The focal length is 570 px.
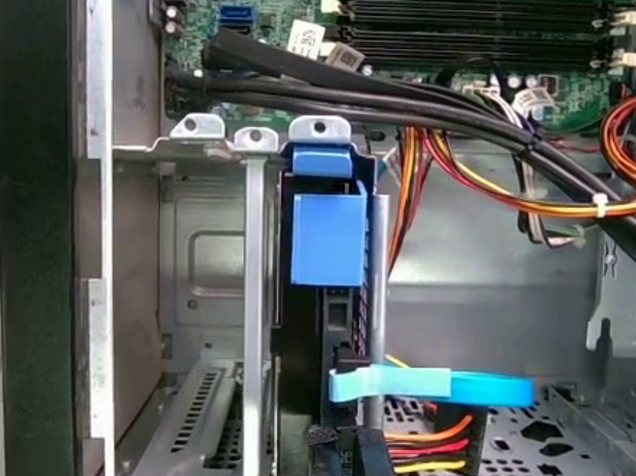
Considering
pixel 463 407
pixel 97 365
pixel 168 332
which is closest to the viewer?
pixel 97 365

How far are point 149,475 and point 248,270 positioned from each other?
0.087 metres

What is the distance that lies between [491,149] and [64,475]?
0.840 feet

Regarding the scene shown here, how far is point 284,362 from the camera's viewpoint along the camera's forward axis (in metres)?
0.170

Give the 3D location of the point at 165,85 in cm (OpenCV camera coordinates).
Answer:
(-7.7, -7.7, 28.4)

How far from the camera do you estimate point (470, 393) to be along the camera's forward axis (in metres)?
0.163

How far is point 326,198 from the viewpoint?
0.530ft

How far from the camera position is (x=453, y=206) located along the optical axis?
1.056 ft

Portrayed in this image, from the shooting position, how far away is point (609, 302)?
10.61 inches

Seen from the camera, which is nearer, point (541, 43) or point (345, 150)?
point (345, 150)

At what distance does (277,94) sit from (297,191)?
80 mm

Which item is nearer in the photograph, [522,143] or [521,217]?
[522,143]

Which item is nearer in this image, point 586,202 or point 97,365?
point 97,365

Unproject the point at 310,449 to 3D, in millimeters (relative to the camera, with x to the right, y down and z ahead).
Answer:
(-2, 64, 173)

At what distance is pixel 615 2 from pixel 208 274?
0.257 meters

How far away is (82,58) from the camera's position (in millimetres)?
144

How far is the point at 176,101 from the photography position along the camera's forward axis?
0.284 m

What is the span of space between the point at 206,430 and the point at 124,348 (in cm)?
4.9

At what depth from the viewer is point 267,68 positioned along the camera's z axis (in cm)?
22.8

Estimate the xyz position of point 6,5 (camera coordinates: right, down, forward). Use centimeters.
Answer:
(-7.7, -5.7, 13.7)

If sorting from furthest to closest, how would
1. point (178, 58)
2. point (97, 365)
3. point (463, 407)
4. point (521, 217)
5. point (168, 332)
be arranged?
point (168, 332) > point (178, 58) > point (521, 217) > point (463, 407) > point (97, 365)

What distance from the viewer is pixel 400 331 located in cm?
32.6

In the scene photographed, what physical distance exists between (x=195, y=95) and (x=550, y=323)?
0.763 feet
